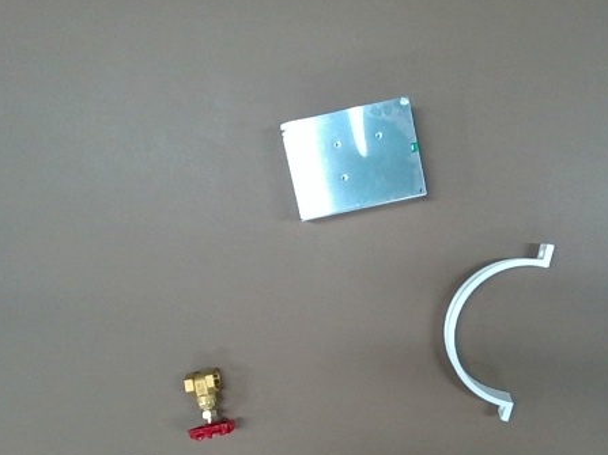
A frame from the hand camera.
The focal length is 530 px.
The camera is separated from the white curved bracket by 23 inches.
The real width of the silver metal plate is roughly 5 inches.
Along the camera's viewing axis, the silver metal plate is 21 inches out.
